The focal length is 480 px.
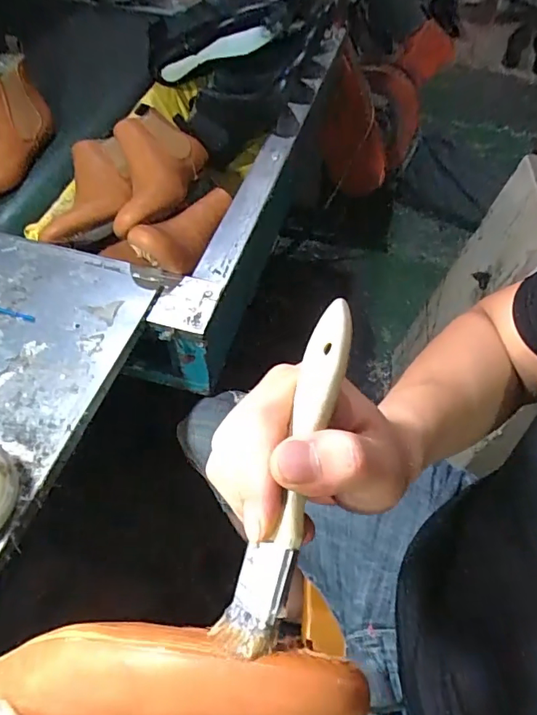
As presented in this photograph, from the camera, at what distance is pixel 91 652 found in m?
0.197

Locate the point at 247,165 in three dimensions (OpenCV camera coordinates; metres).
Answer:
(-0.046, -0.414, 1.035)

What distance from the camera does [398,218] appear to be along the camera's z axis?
6.226ft

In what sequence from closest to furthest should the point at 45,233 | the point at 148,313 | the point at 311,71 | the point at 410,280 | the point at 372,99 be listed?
1. the point at 148,313
2. the point at 45,233
3. the point at 311,71
4. the point at 372,99
5. the point at 410,280

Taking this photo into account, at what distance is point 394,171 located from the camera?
1843 mm

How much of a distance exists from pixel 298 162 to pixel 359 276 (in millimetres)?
496

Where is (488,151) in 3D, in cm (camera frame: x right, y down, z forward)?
(99.9, -93.8, 218.9)

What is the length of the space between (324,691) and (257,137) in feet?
3.261

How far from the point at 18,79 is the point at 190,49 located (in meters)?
0.347

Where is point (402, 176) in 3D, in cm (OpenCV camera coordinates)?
(53.0, -71.6, 190.4)

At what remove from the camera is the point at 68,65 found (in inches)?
41.59

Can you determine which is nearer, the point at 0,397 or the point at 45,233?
the point at 0,397

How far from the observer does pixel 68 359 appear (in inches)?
19.82

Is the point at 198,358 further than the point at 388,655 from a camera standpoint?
Yes

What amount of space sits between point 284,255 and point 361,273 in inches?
12.26

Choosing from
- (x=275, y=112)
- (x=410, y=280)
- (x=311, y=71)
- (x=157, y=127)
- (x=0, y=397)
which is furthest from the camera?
(x=410, y=280)

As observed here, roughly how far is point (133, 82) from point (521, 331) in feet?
3.250

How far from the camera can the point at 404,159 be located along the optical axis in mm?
1877

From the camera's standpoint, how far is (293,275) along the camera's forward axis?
171.7 centimetres

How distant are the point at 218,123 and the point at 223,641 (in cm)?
95.9

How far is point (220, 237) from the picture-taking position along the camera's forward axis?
2.131 feet

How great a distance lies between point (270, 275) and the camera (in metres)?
1.640
